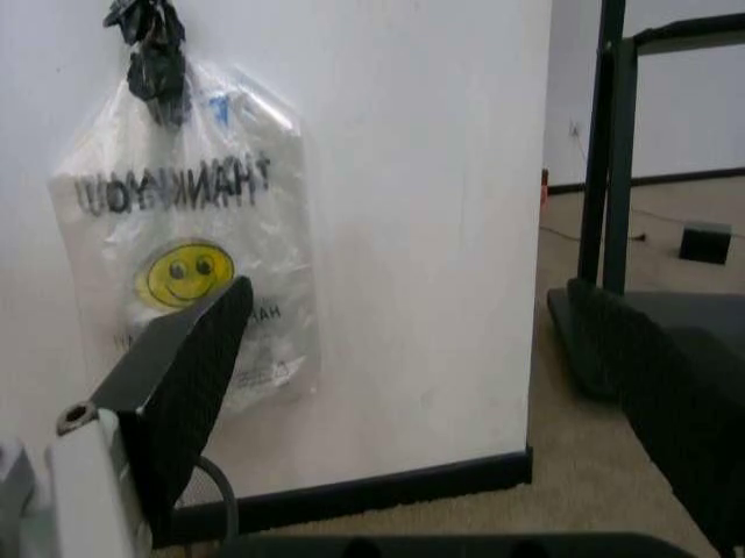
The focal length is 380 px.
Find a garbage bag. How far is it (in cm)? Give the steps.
Position in the image: (192, 257)
Endpoints: (66, 248), (308, 228)
Apparent span = √((308 - 66)² + (248 - 228)²) = 243 px
Actual span ≈ 31.4 cm
Depth = focal length · actual span / apparent span = 380 · 31.4 / 243 = 49.1 cm
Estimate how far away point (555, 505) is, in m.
0.64
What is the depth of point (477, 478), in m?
0.66
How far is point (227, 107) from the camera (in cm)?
47.3
